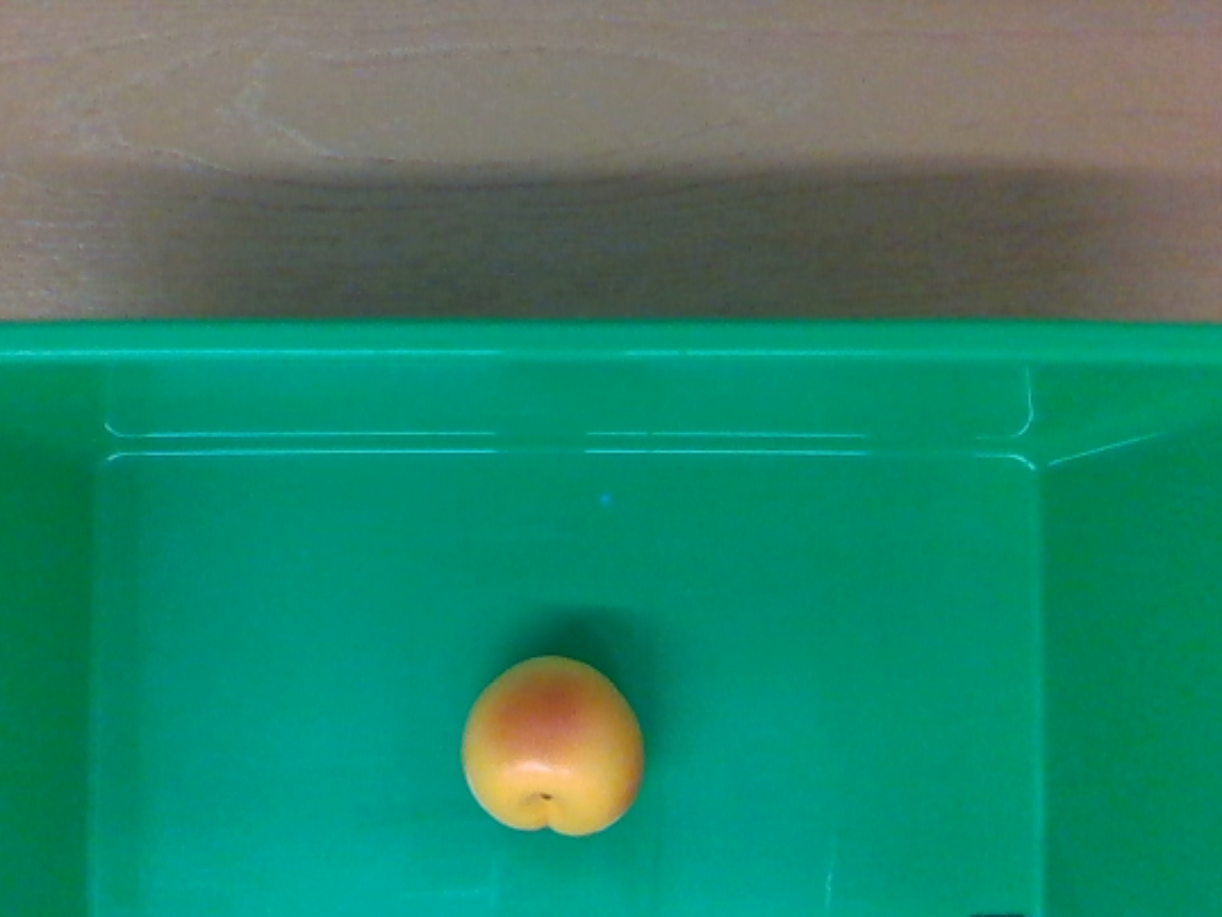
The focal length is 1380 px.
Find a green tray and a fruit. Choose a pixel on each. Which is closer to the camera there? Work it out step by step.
Green tray: at (187, 583), depth ≈ 51.2 cm
Fruit: at (551, 733), depth ≈ 45.3 cm
Depths: 45.3 < 51.2
Answer: fruit
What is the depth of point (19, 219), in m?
0.521
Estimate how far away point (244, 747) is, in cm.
51.0
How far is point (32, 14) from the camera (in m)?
0.522
